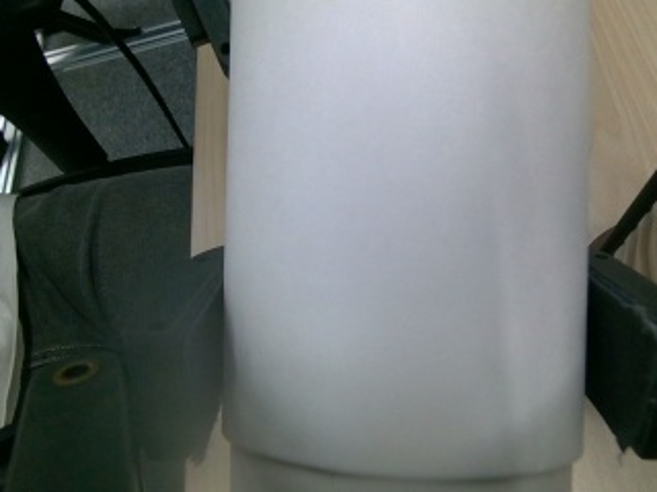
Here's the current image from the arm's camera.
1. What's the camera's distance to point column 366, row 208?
2.6 inches
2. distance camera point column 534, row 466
2.6 inches
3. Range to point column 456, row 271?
2.5 inches
